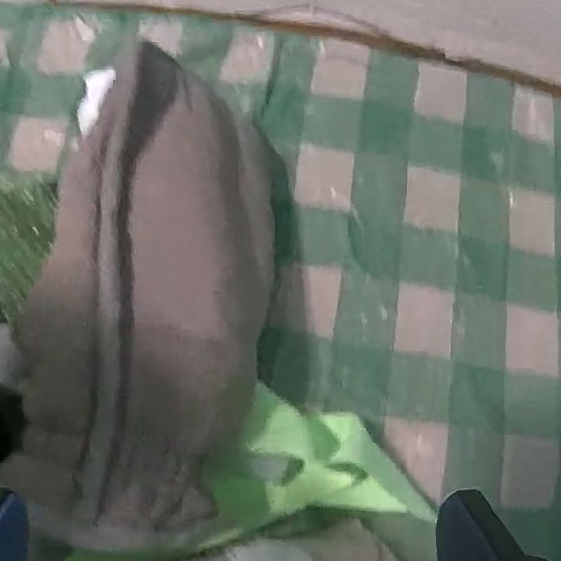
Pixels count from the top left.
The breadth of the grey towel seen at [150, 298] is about 8.1 cm.
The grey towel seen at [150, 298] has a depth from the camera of 20.0 cm.
